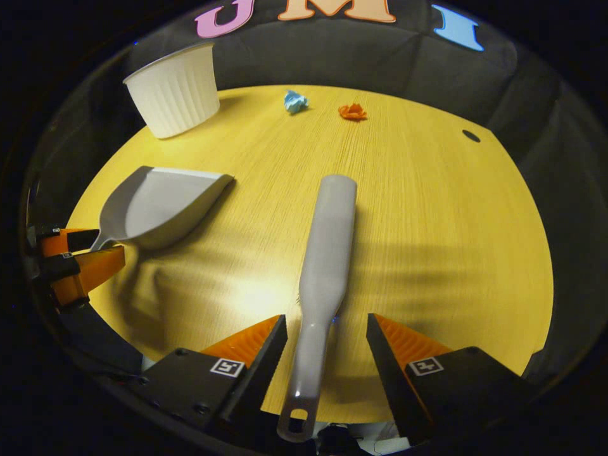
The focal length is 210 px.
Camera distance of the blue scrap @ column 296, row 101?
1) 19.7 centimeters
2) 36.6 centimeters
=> 2) 36.6 centimeters
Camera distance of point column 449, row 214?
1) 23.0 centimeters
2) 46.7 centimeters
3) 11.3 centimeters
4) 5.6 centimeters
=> 1) 23.0 centimeters
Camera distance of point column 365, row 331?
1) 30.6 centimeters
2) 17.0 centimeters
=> 2) 17.0 centimeters
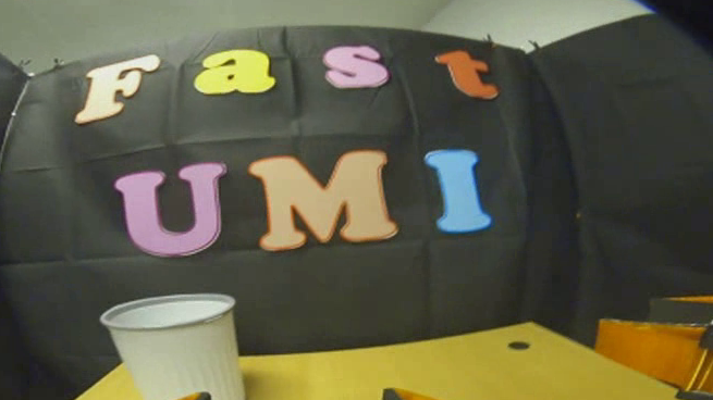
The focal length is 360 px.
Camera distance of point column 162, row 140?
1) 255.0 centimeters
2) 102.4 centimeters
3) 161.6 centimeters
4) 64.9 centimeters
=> 4) 64.9 centimeters
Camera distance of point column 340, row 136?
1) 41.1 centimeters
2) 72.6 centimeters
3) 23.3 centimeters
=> 2) 72.6 centimeters
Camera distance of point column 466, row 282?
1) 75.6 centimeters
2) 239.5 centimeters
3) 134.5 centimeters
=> 1) 75.6 centimeters
